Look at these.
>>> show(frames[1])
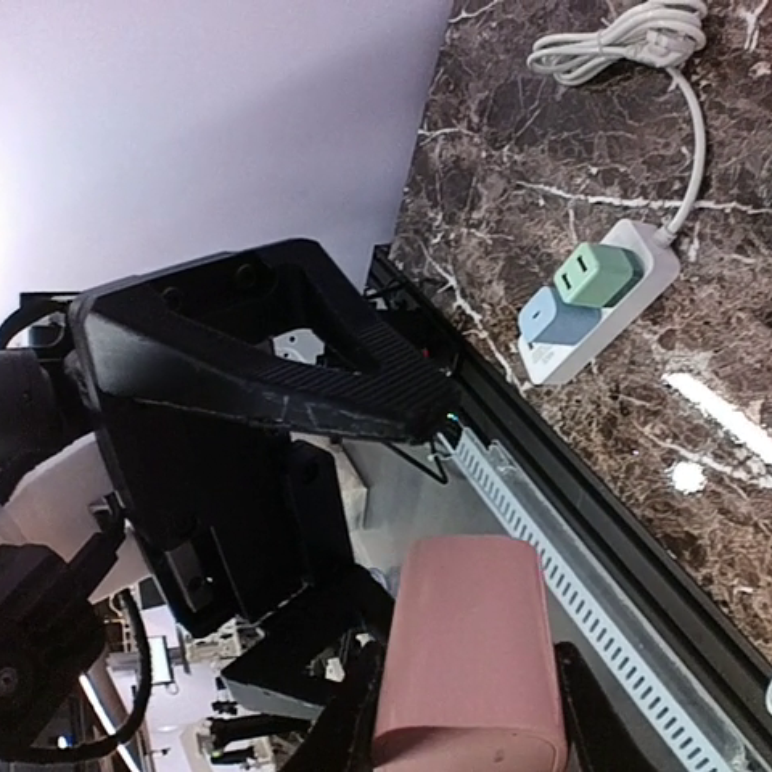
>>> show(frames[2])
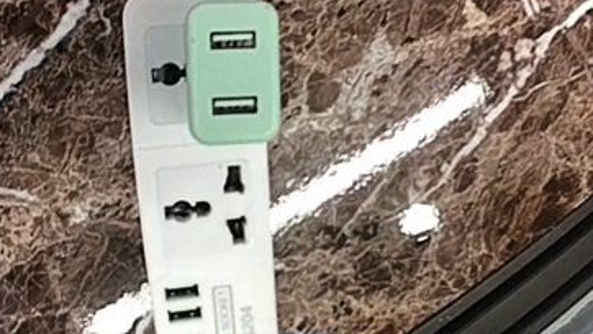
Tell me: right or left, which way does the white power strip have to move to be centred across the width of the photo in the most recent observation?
Right.

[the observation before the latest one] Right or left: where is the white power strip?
Right.

